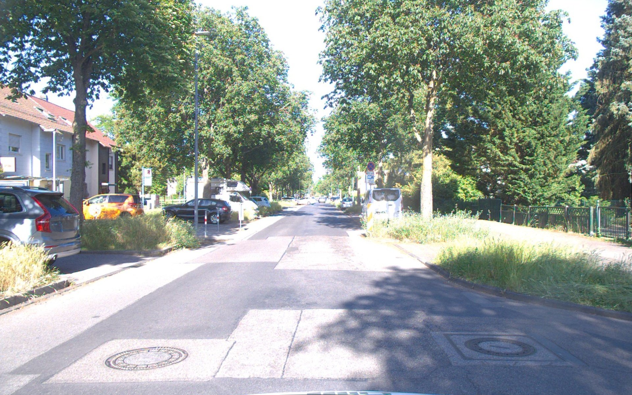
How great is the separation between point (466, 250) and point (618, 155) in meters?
24.4

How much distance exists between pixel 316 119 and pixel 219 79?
22.5 ft

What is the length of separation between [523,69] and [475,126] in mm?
9590

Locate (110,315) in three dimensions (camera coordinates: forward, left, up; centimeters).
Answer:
(714, 284, -156)

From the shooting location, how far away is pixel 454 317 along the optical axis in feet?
22.8

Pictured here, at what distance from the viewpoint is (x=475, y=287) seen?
962 centimetres

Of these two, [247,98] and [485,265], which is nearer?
[485,265]

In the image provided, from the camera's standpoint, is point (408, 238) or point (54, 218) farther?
point (408, 238)

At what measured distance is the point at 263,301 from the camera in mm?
7958

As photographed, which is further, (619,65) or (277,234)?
(619,65)

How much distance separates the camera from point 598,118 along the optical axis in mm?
30241

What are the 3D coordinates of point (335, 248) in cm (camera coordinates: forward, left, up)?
(1673, -47, -161)

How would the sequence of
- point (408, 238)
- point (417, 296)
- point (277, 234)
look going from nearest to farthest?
point (417, 296) < point (408, 238) < point (277, 234)

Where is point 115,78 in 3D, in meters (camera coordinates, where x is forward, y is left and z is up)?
(18.61, 7.20, 3.86)

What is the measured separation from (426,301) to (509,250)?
2679mm

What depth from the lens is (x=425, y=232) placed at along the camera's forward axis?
18.7 metres

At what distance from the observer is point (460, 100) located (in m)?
27.7

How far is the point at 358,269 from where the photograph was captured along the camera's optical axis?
38.4 feet

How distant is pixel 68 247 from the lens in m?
11.0

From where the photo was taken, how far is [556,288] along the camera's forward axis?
27.7 feet

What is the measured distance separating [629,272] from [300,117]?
2619cm

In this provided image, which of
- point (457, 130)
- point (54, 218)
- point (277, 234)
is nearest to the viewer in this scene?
point (54, 218)

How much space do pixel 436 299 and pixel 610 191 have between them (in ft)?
85.9
